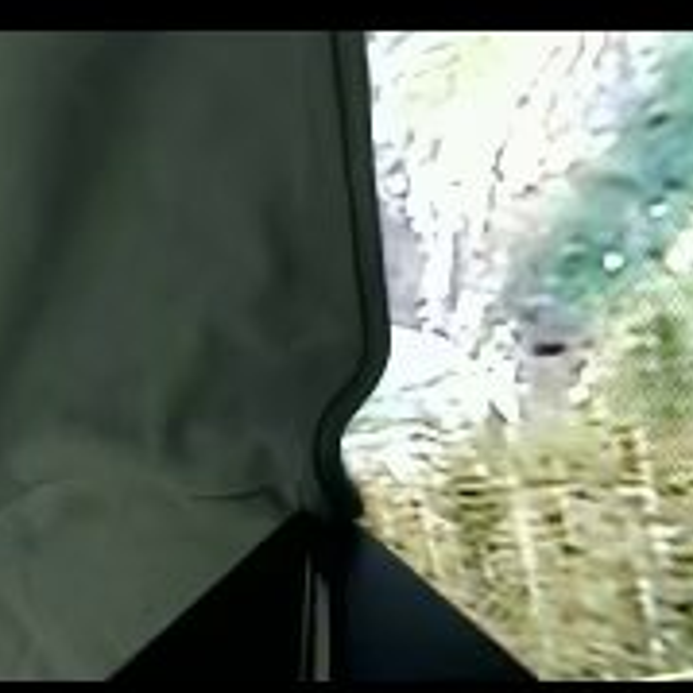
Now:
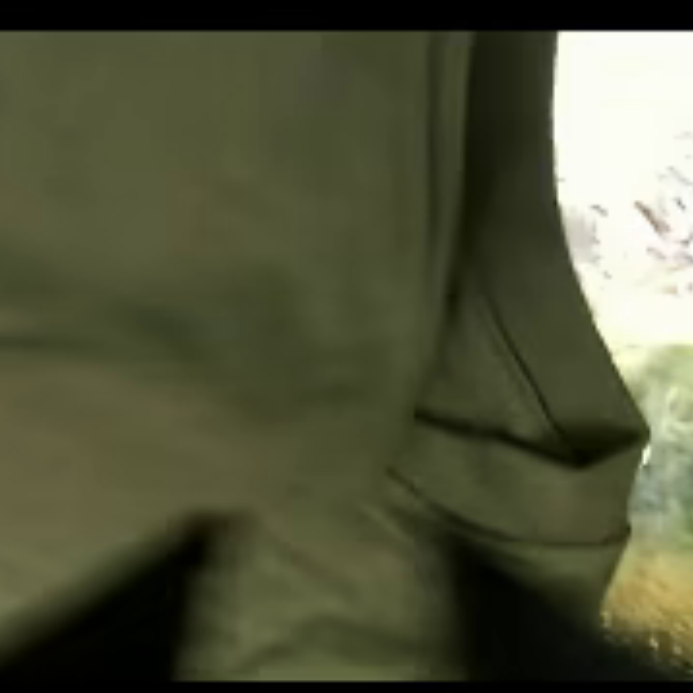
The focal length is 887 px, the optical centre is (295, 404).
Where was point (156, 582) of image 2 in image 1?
on the gripper
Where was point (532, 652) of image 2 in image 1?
on the gripper
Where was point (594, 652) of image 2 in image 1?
on the gripper
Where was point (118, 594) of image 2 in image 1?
on the gripper
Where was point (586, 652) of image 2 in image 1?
on the gripper
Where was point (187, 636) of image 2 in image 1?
on the gripper
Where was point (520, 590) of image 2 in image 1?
on the gripper
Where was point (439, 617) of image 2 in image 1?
on the gripper
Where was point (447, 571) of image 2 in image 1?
on the gripper
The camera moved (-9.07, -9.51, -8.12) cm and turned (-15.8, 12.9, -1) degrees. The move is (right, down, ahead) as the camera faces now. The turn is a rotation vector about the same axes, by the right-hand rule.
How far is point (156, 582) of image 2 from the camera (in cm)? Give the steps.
Match in image 1: it moves with the camera, so can't triangulate
Depth ≈ 13.0 cm
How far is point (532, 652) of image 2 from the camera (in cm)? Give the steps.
Match in image 1: it moves with the camera, so can't triangulate
Depth ≈ 11.2 cm
